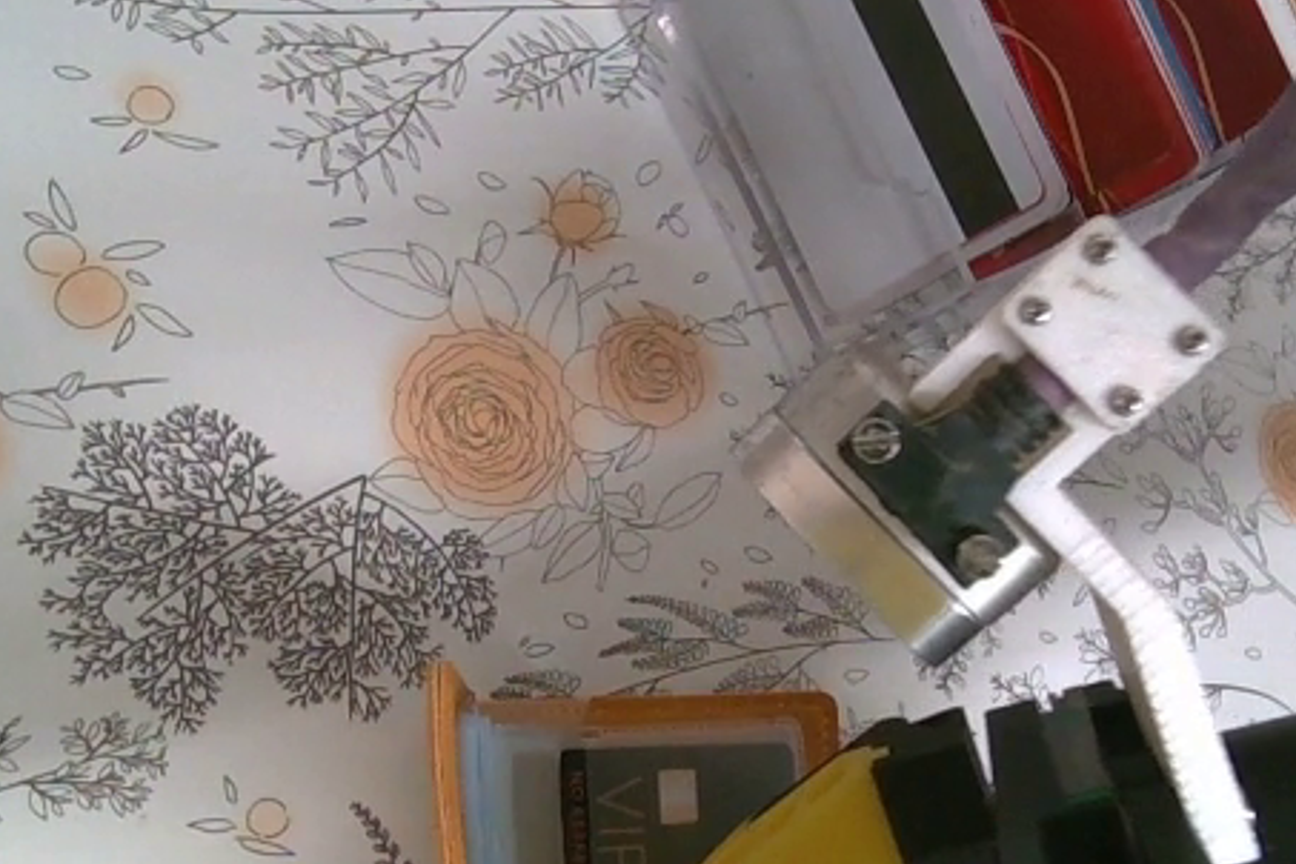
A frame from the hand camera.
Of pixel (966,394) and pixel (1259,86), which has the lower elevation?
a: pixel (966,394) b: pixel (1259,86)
b

